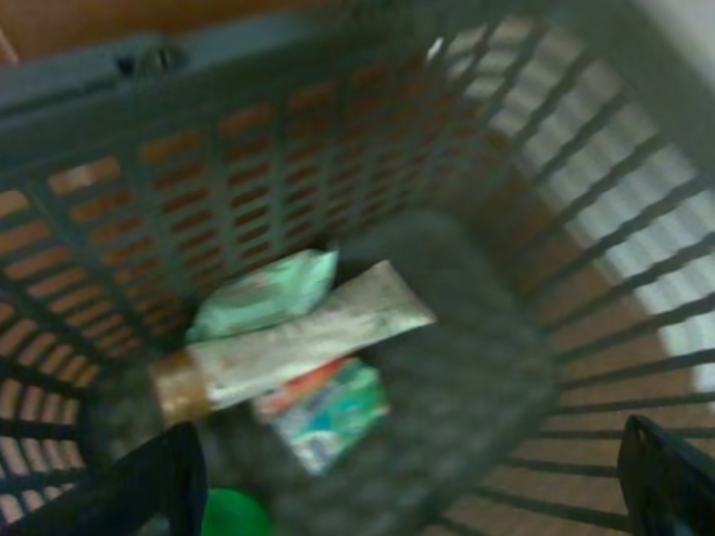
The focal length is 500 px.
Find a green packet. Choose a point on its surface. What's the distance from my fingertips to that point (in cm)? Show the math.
Where the fingertips would meet: at (411, 447), depth ≈ 9.5 cm
Green packet: at (280, 292), depth ≈ 36.5 cm
Ahead = object depth - fingertip depth = 36.5 - 9.5 = 27.0 cm
Right of the fingertips ≈ -9.9 cm
Down from the fingertips ≈ -1.9 cm
Total distance = sqrt(ahead^2 + right^2 + down^2) = sqrt(27.0^2 + (-9.9)^2 + (-1.9)^2) = 28.8 cm
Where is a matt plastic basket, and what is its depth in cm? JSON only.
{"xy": [491, 135], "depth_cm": 39.2}
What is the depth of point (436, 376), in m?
0.433
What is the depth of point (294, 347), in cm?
35.6
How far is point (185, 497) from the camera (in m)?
0.090
